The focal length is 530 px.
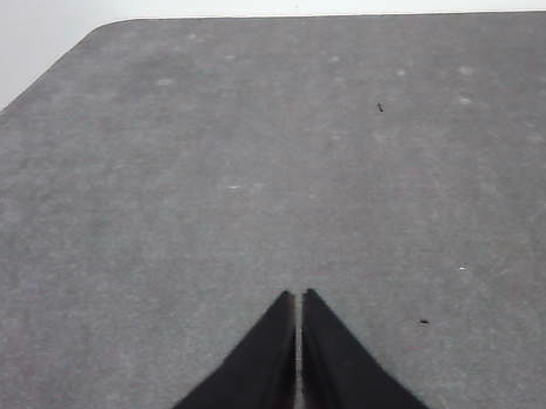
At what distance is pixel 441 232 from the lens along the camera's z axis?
0.321 meters

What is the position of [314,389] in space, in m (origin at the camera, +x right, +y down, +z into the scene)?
(0.008, 0.034, 0.099)

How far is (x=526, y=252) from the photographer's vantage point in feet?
0.995

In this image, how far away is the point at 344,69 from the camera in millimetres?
536

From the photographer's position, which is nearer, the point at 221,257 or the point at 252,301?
the point at 252,301

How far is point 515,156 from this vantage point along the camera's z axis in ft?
1.264

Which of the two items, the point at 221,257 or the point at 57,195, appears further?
the point at 57,195

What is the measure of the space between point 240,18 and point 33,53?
28.8cm

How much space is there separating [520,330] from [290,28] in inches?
19.43

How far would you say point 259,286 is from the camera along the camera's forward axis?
0.962 feet

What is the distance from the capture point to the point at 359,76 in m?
0.520

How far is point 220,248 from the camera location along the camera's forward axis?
12.63 inches

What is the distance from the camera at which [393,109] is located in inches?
18.03

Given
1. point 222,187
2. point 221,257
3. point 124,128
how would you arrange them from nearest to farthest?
point 221,257, point 222,187, point 124,128

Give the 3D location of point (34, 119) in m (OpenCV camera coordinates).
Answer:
(-0.206, -0.074, 0.474)

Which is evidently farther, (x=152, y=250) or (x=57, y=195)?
(x=57, y=195)

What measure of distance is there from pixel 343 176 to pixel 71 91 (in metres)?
0.298

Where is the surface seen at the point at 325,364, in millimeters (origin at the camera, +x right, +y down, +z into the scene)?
(9, 26, 89)

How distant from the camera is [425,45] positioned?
0.584 metres

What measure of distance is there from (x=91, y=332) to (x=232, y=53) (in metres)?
0.394

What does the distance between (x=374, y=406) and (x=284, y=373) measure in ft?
0.079

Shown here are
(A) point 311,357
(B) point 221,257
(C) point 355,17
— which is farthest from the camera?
(C) point 355,17

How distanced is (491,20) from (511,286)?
470mm
